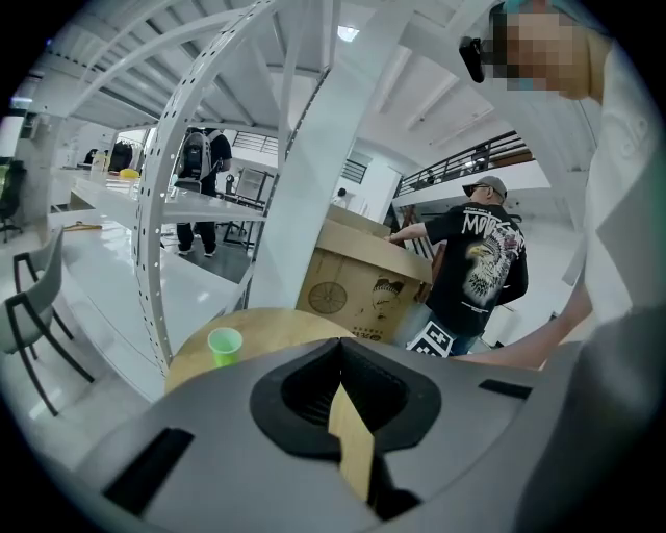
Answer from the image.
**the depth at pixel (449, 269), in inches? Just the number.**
28.7

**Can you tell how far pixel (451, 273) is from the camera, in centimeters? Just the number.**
71.1

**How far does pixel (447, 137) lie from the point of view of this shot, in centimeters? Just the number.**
362.2

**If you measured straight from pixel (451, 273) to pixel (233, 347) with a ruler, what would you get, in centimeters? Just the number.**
94.0

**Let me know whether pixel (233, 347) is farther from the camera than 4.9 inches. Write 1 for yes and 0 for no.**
1

